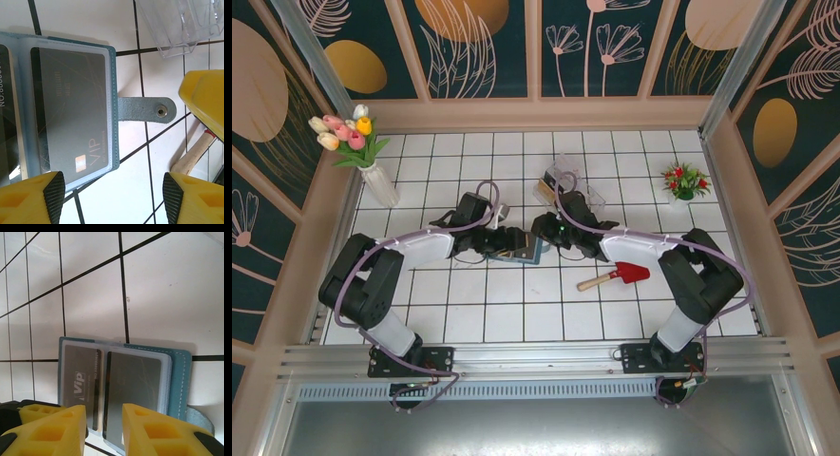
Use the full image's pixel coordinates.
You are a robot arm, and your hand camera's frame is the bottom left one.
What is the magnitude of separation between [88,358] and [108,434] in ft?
0.255

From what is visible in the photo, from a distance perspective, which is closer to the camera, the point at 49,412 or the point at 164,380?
the point at 164,380

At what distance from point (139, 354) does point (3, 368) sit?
366mm

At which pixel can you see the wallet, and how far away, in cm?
[179,381], 13.7 cm

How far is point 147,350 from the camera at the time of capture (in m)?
0.150

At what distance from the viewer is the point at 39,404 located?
0.173 metres

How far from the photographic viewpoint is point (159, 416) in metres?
0.075

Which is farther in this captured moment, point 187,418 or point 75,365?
point 75,365

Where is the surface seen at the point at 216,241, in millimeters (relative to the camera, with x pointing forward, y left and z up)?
(126, -69, 67)

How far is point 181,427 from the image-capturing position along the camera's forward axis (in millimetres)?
67

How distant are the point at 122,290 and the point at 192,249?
0.213 ft

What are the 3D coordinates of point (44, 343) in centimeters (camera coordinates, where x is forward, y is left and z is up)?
(27.4, 10.2, 0.0)

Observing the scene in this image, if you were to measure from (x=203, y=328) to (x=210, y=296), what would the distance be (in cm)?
2.2

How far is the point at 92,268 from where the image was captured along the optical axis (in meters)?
0.203

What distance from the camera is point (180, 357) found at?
0.452ft

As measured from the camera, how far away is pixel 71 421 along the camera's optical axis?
0.071 m

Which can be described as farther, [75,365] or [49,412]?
[75,365]

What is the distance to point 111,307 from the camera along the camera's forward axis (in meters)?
0.186
